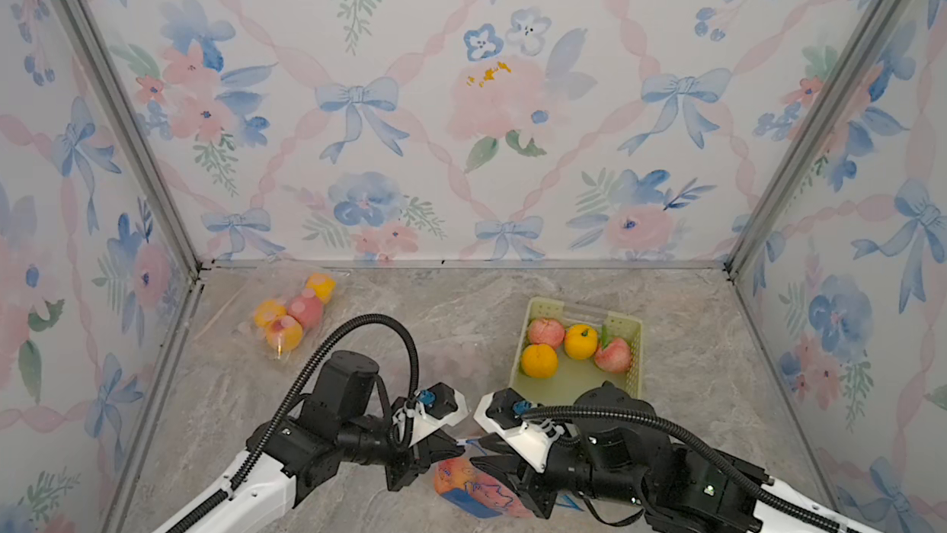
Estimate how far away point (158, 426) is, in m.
1.00
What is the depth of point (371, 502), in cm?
90.1
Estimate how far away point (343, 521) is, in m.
0.88
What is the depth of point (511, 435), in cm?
57.1
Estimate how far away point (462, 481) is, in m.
0.79
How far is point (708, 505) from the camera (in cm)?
48.5
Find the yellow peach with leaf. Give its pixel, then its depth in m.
(580, 341), 1.040 m
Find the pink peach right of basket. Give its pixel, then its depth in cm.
(615, 358), 100.7 cm
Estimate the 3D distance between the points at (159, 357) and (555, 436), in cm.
87.8
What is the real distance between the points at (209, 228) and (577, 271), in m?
0.78
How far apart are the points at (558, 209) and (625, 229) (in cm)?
15.8
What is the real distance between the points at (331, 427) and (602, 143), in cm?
74.8
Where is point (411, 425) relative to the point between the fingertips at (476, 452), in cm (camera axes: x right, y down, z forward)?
-7.7, -4.0, -4.0
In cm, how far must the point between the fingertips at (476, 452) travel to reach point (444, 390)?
9.5
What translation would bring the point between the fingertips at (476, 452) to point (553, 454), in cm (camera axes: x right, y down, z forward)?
7.3, -1.8, -8.8
